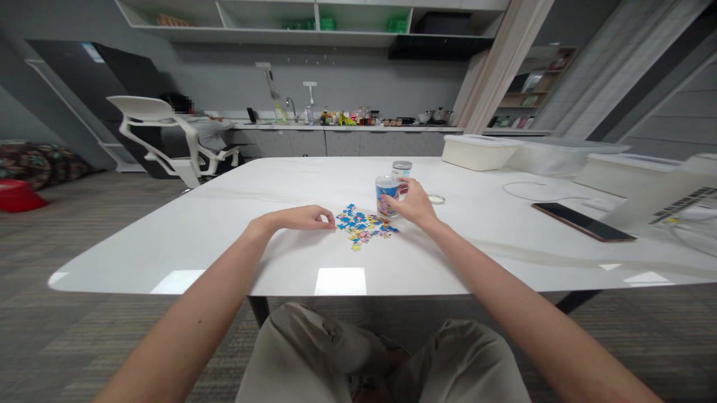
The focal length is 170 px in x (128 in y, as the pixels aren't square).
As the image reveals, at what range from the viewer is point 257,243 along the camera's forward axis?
0.846 feet

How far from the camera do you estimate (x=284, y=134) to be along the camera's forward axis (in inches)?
79.84

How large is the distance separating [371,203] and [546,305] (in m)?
0.358

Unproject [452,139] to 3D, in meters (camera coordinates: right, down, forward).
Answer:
(0.440, -0.379, 0.789)

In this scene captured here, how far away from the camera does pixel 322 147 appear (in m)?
2.114

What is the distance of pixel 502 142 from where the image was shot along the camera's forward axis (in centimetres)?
69.1

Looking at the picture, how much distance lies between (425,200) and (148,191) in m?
2.785

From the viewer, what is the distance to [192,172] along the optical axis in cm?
155.7

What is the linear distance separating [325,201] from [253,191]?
22.6 cm

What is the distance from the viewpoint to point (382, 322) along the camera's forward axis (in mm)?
761

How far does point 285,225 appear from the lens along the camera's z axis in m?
0.293

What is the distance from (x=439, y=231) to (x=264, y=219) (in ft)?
0.940

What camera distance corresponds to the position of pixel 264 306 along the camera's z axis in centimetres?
56.8

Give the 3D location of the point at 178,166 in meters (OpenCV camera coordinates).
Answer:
(-1.528, -0.415, 1.507)

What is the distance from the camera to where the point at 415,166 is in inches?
36.30

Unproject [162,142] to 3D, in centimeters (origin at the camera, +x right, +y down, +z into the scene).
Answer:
(-167.2, -68.4, 151.2)

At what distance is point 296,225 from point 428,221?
227 millimetres
